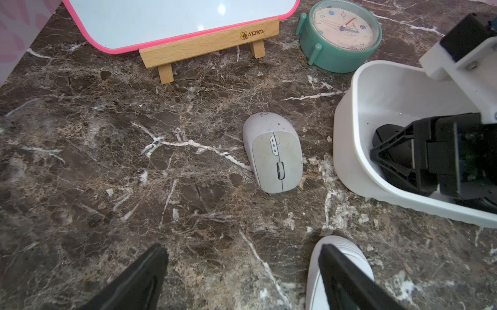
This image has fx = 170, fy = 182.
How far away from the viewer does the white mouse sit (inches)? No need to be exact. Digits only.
8
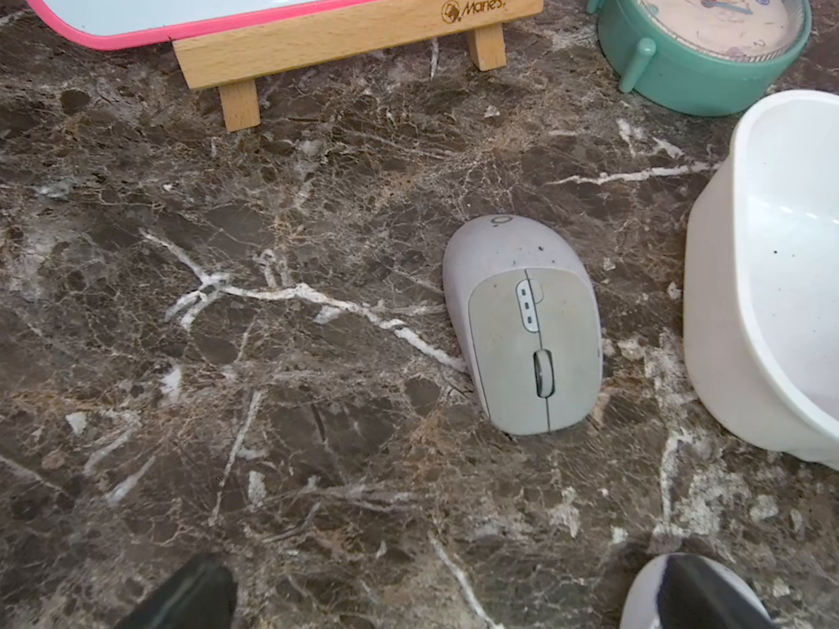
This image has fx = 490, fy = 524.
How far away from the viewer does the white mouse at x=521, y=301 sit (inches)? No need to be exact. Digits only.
8
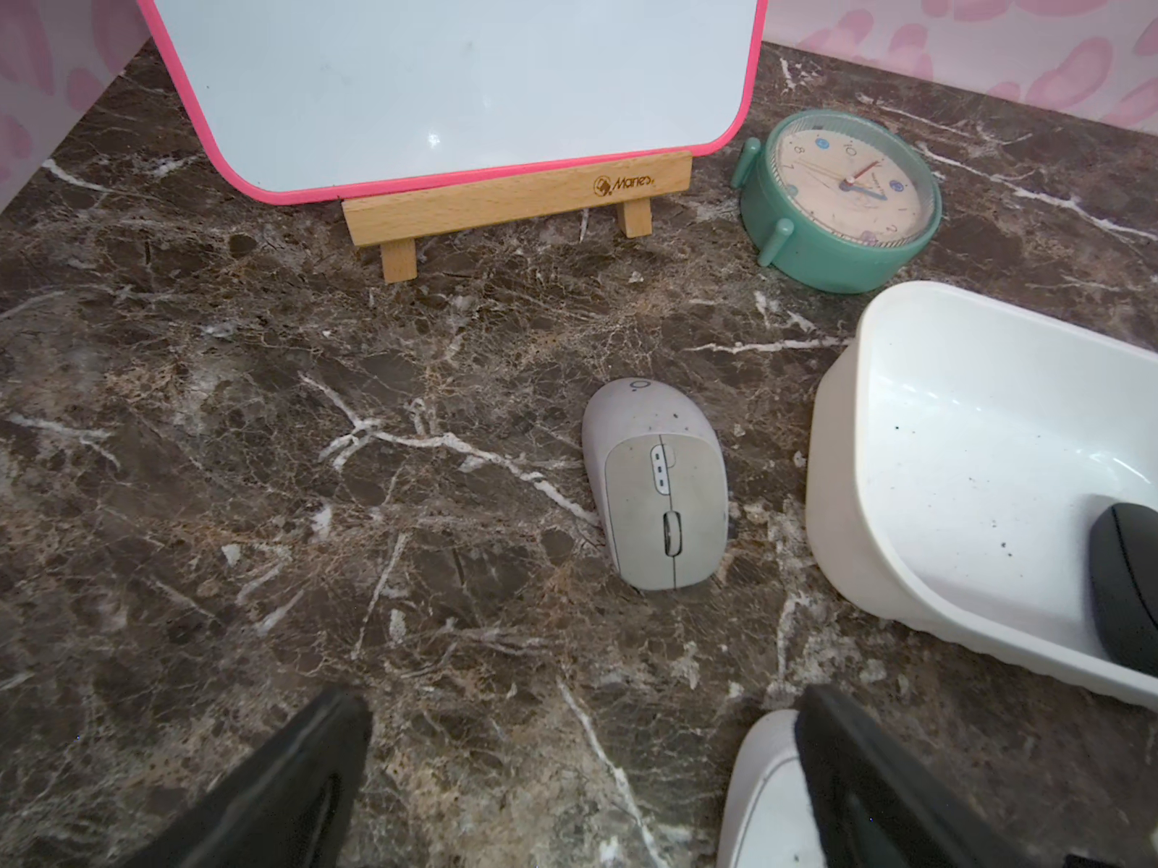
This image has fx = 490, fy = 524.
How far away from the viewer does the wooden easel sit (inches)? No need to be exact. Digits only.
10
